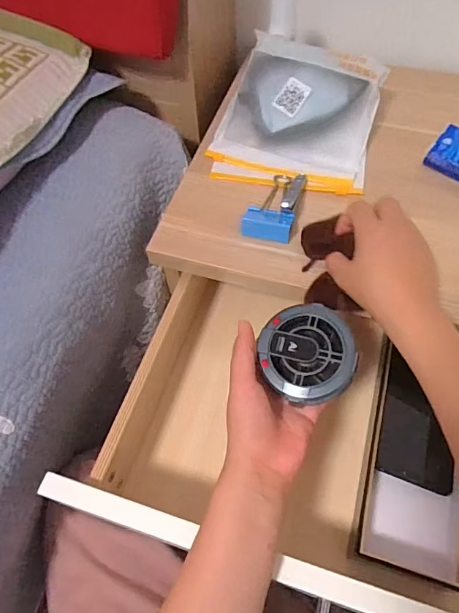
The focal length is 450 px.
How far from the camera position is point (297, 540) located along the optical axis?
427 mm

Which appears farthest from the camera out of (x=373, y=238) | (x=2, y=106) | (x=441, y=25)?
(x=441, y=25)

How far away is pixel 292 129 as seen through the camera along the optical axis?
0.52 m

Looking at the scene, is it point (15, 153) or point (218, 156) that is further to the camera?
point (218, 156)

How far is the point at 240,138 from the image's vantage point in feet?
1.73

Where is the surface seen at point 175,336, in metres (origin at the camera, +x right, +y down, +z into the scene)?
(-0.061, 0.033, 0.499)

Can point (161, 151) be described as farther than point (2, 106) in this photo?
Yes

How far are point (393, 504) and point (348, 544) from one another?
212 millimetres

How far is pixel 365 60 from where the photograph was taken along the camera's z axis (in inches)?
19.88

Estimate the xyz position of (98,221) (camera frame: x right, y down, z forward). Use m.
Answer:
(-0.136, -0.088, 0.463)

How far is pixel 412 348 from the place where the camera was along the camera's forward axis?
13.11 inches

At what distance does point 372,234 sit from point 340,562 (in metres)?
0.31

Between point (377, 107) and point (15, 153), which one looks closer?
point (15, 153)

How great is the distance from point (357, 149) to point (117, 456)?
1.376ft

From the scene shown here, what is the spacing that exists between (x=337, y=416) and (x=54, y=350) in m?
0.30

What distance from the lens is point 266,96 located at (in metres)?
0.52

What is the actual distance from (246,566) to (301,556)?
0.14 meters

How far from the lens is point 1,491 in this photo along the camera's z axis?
36.7cm

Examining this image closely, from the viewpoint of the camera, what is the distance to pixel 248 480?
12.83 inches

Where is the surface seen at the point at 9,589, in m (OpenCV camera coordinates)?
(-0.203, 0.260, 0.410)

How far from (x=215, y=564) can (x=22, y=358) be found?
23.8 centimetres

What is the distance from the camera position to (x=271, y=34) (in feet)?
1.74

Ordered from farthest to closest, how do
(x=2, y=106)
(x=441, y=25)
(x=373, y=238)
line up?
(x=441, y=25) → (x=2, y=106) → (x=373, y=238)
